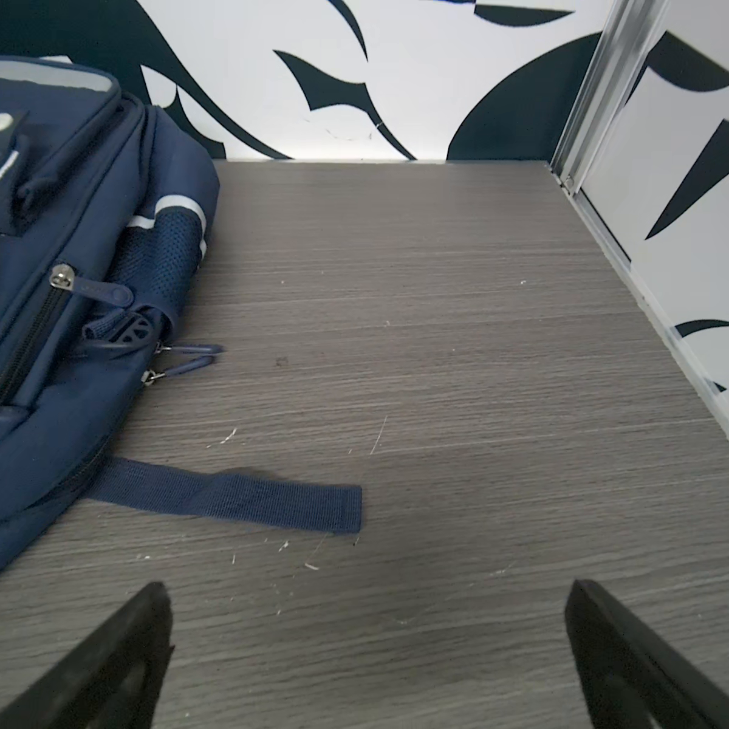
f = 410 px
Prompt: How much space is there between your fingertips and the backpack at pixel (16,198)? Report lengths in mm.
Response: 281 millimetres.

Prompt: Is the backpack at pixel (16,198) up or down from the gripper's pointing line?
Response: Up.

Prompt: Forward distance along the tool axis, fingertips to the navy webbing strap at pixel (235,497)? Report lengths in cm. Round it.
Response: 11 centimetres.

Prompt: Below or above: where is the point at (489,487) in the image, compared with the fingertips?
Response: Above.

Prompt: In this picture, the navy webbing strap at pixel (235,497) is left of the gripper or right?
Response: Left.

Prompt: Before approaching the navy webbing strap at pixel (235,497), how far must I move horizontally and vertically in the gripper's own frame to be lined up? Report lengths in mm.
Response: Left: 81 millimetres, down: 70 millimetres.

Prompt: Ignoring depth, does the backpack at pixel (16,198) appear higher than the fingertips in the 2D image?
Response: Yes.

